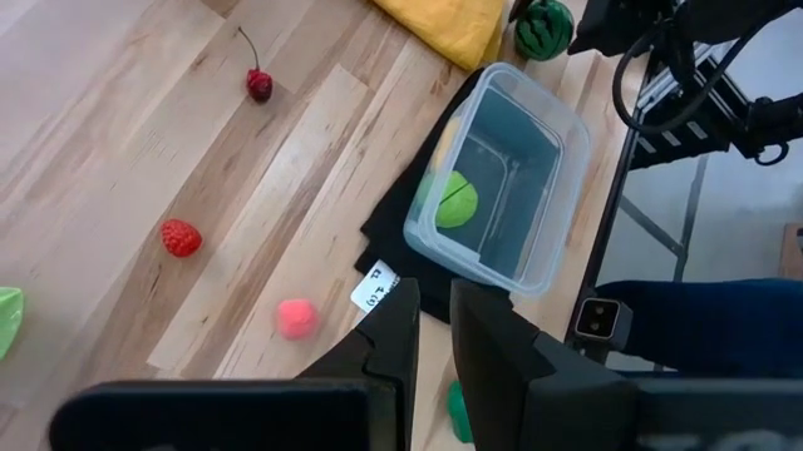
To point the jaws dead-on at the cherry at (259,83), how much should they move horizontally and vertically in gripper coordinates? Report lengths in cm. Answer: left: 12.4, up: 5.5
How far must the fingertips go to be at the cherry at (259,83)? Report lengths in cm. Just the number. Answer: 27.4
